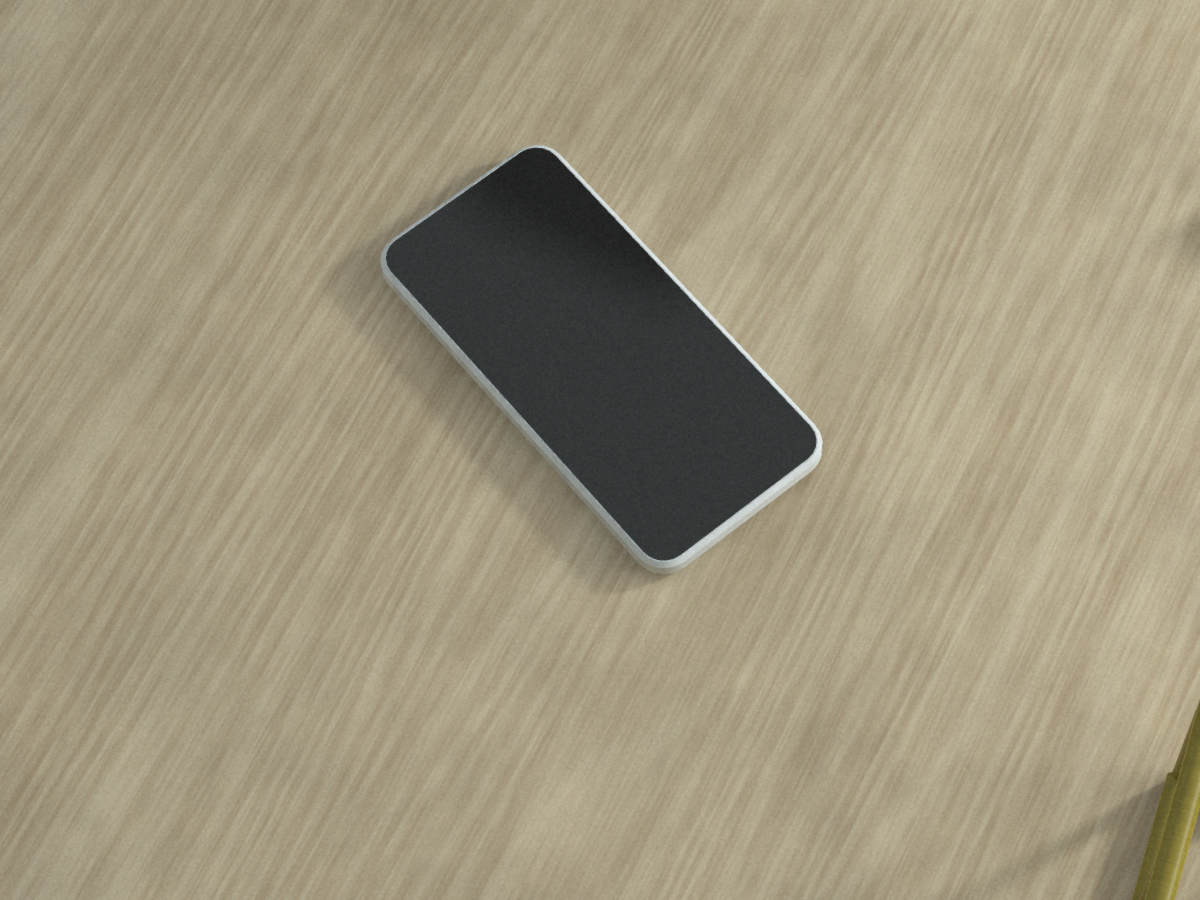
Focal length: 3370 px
The distance between the lens and the phone at [601, 358] is 112.9 cm.
Seen from the camera, the surface at [653, 653] lies at a depth of 109.1 cm.
The range from the camera to the surface at [38, 792] is 107.5 cm.
A string stretched from the phone at [601, 358] to the surface at [1076, 33] would measure 21.4 cm.
